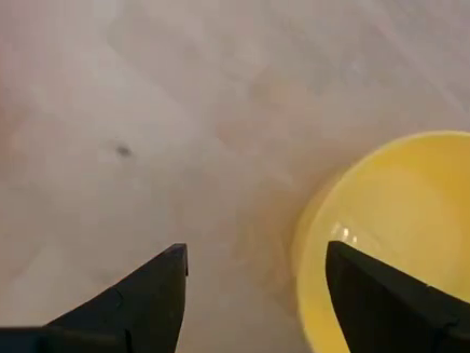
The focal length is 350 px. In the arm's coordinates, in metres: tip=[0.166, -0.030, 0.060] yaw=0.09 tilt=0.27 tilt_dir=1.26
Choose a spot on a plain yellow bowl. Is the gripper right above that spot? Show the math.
Plain yellow bowl: pixel (440, 205)
Going straight down, the gripper lands at: (225, 217)
Offset right in the image ≈ 0.116 m
Offset up in the image ≈ 0.006 m
Image right, in the arm's axes = (cos(yaw), sin(yaw)) = (cos(0.09), sin(0.09)) = (0.996, 0.090)
Image up, in the arm's axes = (-sin(yaw), cos(yaw)) = (-0.090, 0.996)
Move = offset right · image right + offset up · image up = 0.116 · (0.996, 0.090) + 0.006 · (-0.090, 0.996) = (0.115, 0.016) m
Target = tip + move = (0.166, -0.030) + (0.115, 0.016) = (0.281, -0.014) m
Distance to move = √(0.115² + 0.016²) = 0.116 m
Lined up (within 0.02 m)? 0.116 ≥ 0.02, so no
